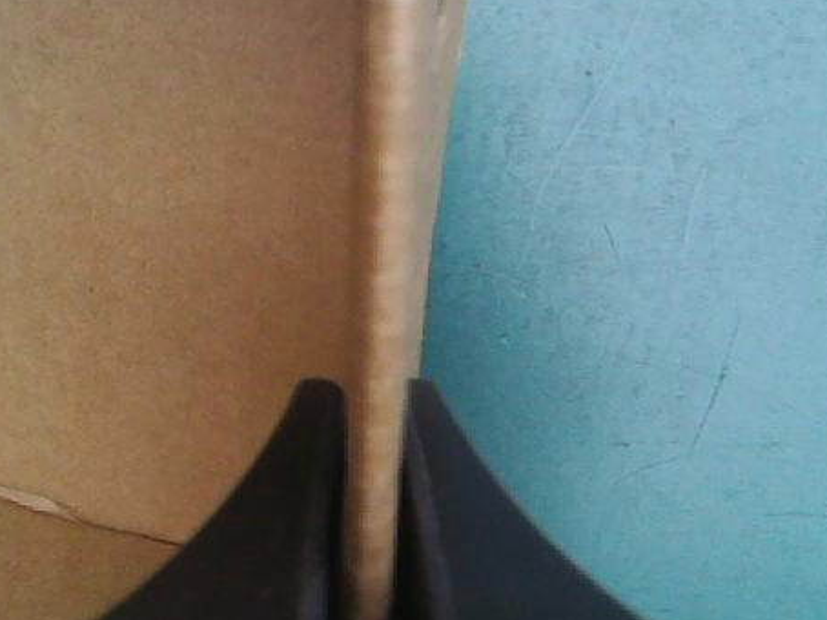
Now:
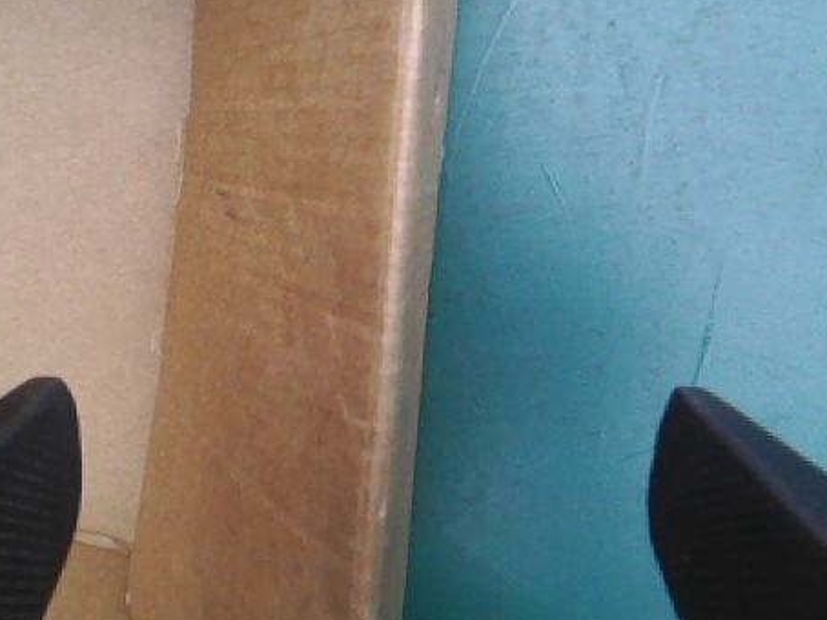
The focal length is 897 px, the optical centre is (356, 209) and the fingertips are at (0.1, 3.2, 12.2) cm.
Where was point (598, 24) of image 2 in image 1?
[661, 121]
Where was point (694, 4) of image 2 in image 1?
[737, 114]
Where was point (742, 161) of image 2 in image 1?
[762, 239]
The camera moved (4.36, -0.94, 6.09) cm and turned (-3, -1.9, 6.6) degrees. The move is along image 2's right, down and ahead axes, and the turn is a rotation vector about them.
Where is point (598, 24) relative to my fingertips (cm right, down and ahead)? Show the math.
In image 1: (661, 121)
Lens distortion: small
Corrected for the turn = (661, 121) rotated by (3, 1.9, -6.6) degrees = (682, 35)
Shift in x = 682 − 598 = 84 px
Pixels from centre = 682 − 356 = 326 px
Depth = (focal length × move right − pixels from centre × move ahead) / shift = (897 × 4.36 − 326 × 6.09) / 84 = (3910.92 − 1985.34) / 84 = 1925.58 / 84 = 22.9 cm
Right of the camera = (x − centre x) × depth / focal length = (598 − 356) × 22.9 / 897 = 6.2 cm
Down from the camera = (y − centre y) × depth / focal length = (24 − 209) × 22.9 / 897 = -4.7 cm
Offset = (right, down, depth) − fingertips = (6.2, -4.7, 22.9) − (0.1, 3.2, 12.2) = (6.1, -7.9, 10.7) cm
Between the fingers? no
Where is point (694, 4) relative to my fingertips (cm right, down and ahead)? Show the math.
In image 1: (737, 114)
Lens distortion: small
Corrected for the turn = (737, 114) rotated by (3, 1.9, -6.6) degrees = (759, 18)
Shift in x = 759 − 694 = 65 px
Pixels from centre = 759 − 356 = 403 px
Depth = (focal length × move right − pixels from centre × move ahead) / shift = (897 × 4.36 − 403 × 6.09) / 65 = (3910.92 − 2454.27) / 65 = 1456.65 / 65 = 22.4 cm
Right of the camera = (x − centre x) × depth / focal length = (694 − 356) × 22.4 / 897 = 8.4 cm
Down from the camera = (y − centre y) × depth / focal length = (4 − 209) × 22.4 / 897 = -5.1 cm
Offset = (right, down, depth) − fingertips = (8.4, -5.1, 22.4) − (0.1, 3.2, 12.2) = (8.3, -8.3, 10.2) cm
Between the fingers? no
